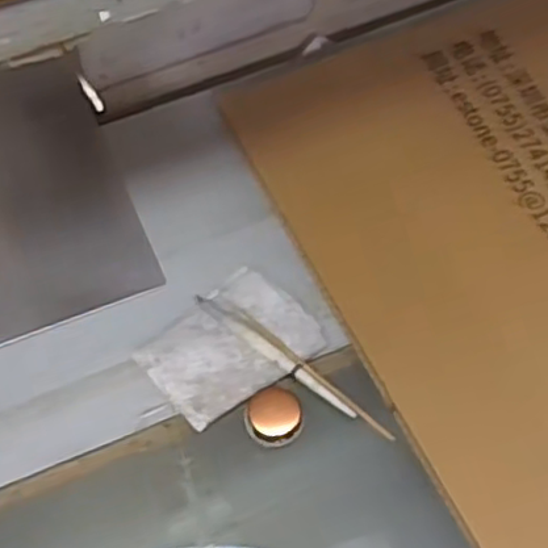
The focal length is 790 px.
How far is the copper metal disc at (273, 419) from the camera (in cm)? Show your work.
Edges: (273, 385), (273, 446)
Actual size across the line of sight ≈ 3.9 cm
Size in the image = 446 − 385 = 61 px
Depth = focal length × actual size ÷ size in the image = 790 × 3.9 ÷ 61 = 50.5 cm
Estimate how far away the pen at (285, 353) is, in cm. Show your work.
Edges: (209, 297), (354, 419)
Actual size across the line of sight ≈ 12.7 cm
Size in the image = √((354 − 209)² + (419 − 297)²) = 189 px
Depth = focal length × actual size ÷ size in the image = 790 × 12.7 ÷ 189 = 53.1 cm
